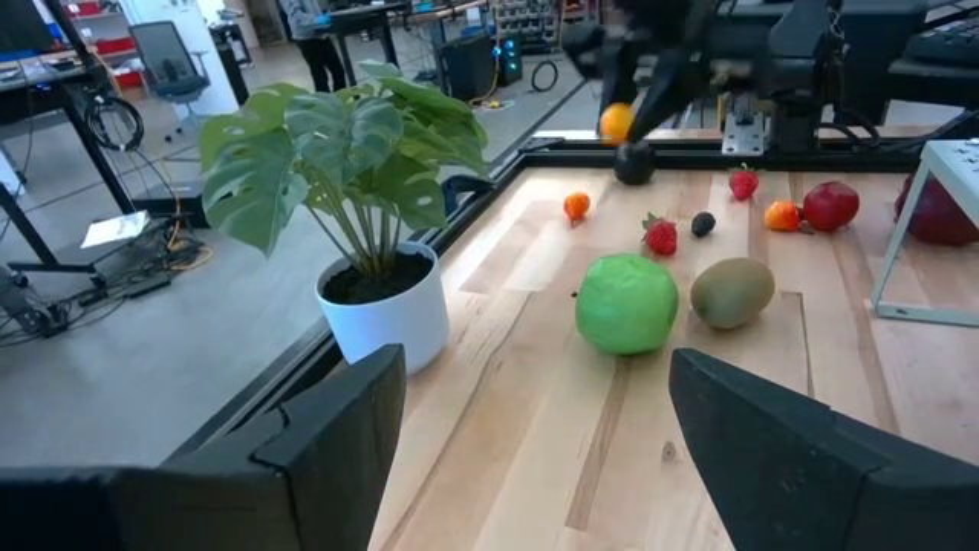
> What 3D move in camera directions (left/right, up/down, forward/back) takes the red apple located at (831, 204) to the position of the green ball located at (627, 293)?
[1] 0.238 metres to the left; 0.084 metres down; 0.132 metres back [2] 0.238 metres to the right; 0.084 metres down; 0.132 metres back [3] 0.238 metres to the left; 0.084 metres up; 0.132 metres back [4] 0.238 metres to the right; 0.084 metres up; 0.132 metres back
[1] 0.238 metres to the left; 0.084 metres down; 0.132 metres back
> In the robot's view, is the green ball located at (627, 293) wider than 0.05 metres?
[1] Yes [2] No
[1] Yes
